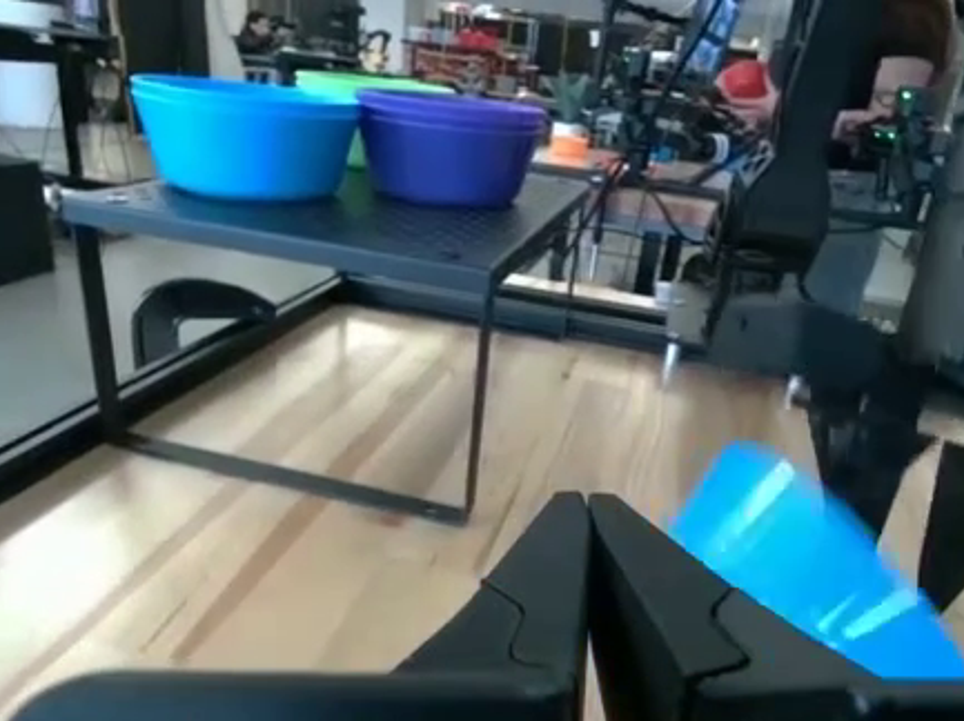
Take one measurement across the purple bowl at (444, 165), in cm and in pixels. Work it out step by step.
Actual size: about 9.8 cm
Opposite edges: (367, 157), (527, 173)
Size in the image = sqrt((527 - 367)^2 + (173 - 157)^2) = 161 px
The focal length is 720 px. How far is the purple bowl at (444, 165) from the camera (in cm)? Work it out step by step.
Depth = focal length * actual size / size in the image = 720 * 9.8 / 161 = 43.8 cm
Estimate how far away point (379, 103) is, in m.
0.41
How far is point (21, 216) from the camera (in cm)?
302.8
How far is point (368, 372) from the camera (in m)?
0.54
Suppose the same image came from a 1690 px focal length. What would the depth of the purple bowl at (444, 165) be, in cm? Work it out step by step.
Depth = focal length * actual size / size in the image = 1690 * 9.8 / 161 = 102.9 cm
